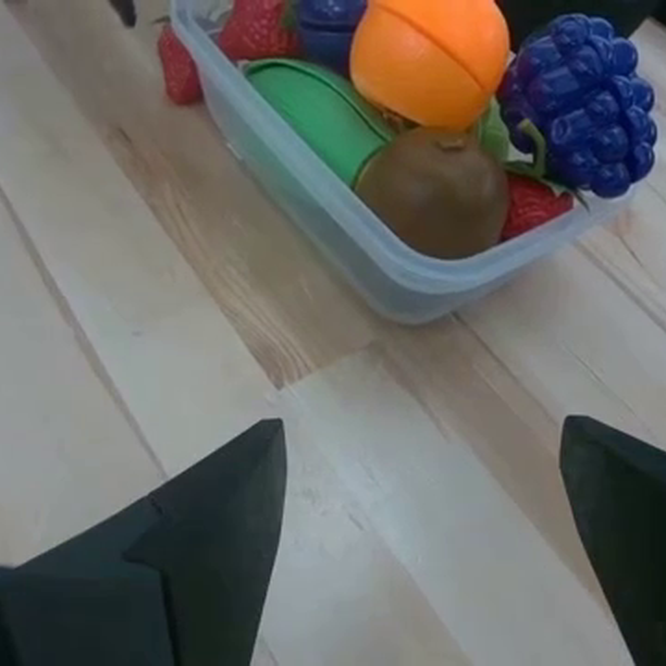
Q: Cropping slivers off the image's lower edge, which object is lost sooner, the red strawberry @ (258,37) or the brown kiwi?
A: The brown kiwi
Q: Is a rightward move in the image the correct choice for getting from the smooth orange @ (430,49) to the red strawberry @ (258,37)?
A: No
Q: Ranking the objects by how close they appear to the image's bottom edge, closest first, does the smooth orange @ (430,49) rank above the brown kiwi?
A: No
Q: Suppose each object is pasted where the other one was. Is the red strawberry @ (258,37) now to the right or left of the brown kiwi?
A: Right
